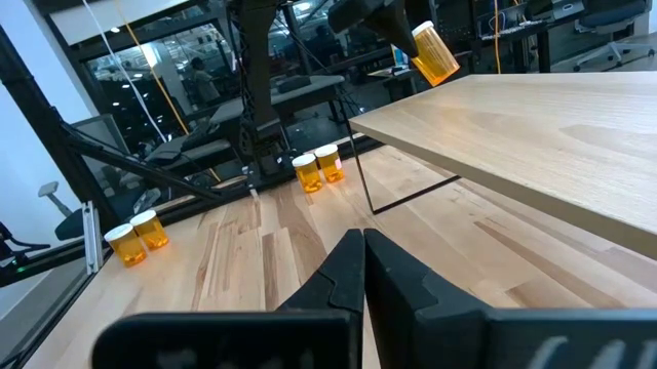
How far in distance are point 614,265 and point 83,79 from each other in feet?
14.118

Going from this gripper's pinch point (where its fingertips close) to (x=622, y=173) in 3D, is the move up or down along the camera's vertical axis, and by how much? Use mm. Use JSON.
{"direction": "up", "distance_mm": 23}

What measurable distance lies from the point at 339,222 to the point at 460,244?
0.190m

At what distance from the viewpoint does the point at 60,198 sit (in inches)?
104.53

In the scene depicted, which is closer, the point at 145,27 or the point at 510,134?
the point at 510,134

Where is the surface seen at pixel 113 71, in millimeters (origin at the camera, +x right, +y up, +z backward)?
(-2306, 1175, -3417)

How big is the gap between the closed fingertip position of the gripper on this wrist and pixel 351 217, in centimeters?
40.3

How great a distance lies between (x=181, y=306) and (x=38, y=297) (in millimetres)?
343

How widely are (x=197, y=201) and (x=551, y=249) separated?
2.213 ft

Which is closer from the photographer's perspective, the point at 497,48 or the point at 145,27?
the point at 497,48

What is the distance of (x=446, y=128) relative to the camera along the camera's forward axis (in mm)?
288

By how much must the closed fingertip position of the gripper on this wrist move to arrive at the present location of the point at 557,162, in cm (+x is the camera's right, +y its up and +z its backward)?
(11.2, 3.0, -7.2)

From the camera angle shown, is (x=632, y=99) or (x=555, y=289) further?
(x=555, y=289)

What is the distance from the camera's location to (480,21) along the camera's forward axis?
2442mm

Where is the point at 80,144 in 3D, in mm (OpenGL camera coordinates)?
(-493, 78, -636)

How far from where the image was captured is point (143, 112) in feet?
11.598

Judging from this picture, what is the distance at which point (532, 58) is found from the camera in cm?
319.5

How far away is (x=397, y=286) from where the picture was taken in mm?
67

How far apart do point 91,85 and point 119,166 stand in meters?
3.541

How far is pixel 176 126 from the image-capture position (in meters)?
3.634

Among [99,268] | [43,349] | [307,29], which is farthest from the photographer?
[307,29]

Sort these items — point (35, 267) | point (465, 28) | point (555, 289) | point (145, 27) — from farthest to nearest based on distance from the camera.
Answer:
1. point (145, 27)
2. point (465, 28)
3. point (35, 267)
4. point (555, 289)

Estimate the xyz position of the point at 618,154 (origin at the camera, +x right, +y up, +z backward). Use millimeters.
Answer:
(146, 15, -169)

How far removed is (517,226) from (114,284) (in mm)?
608

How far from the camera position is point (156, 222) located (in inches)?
24.20

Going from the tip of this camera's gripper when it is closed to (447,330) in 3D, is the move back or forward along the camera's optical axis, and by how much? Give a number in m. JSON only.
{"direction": "back", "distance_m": 0.064}

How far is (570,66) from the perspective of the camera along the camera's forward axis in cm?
364.6
